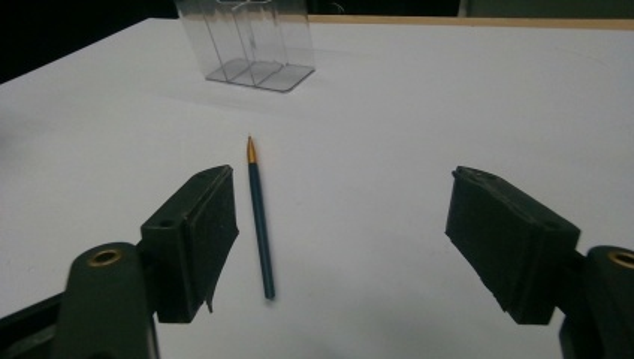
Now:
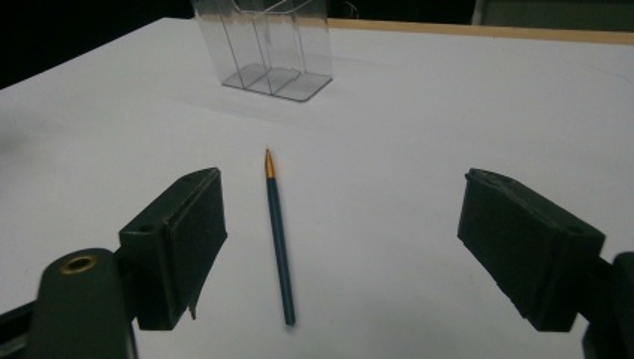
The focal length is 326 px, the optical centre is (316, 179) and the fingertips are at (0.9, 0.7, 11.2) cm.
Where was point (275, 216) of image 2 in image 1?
[257, 199]
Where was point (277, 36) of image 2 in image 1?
[259, 32]
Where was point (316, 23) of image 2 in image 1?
[296, 19]
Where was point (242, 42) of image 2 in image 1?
[225, 39]
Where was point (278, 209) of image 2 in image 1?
[260, 196]
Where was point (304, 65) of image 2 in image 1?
[286, 58]
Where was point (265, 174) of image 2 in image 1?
[247, 160]
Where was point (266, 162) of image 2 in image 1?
[248, 148]
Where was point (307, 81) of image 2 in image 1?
[289, 73]
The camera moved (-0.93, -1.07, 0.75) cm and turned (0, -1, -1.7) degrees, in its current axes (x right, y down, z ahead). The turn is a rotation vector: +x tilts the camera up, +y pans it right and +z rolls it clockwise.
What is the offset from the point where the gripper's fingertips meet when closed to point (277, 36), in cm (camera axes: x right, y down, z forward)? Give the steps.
In image 1: (259, 32)
Lens distortion: small
With the camera's turn undone = (259, 32) rotated by (0, 1, 1.7) degrees = (269, 31)
Shift in x = 269 - 277 = -8 px, too small to triangulate
Estimated depth ≈ 28.7 cm
Right of the camera = (x - centre x) · depth / focal length = (277 - 316) · 28.7 / 326 = -3.4 cm
Down from the camera = (y - centre y) · depth / focal length = (36 - 179) · 28.7 / 326 = -12.6 cm
From the fingertips = (right, down, depth) - fingertips = (-3.4, -12.6, 28.7) - (0.9, 0.7, 11.2) = (-4.3, -13.3, 17.5) cm
Is that point where the fingertips would close? no
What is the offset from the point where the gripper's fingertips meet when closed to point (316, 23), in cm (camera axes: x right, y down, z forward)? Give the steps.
In image 1: (296, 19)
Lens distortion: small
With the camera's turn undone = (296, 19) rotated by (0, 1, 1.7) degrees = (306, 19)
Shift in x = 306 - 316 = -10 px
Pixels from centre = 306 - 316 = -10 px
Depth = (focal length · move right - pixels from centre · move ahead) / shift = (326 · (-0.93) - (-10) · 0.75) / (-10) = (-303.18 - (-7.5)) / (-10) = -295.68 / (-10) = 29.6 cm
Right of the camera = (x - centre x) · depth / focal length = (316 - 316) · 29.6 / 326 = 0.0 cm
Down from the camera = (y - centre y) · depth / focal length = (23 - 179) · 29.6 / 326 = -14.2 cm
From the fingertips = (right, down, depth) - fingertips = (0.0, -14.2, 29.6) - (0.9, 0.7, 11.2) = (-0.9, -14.9, 18.4) cm
Is that point where the fingertips would close? no
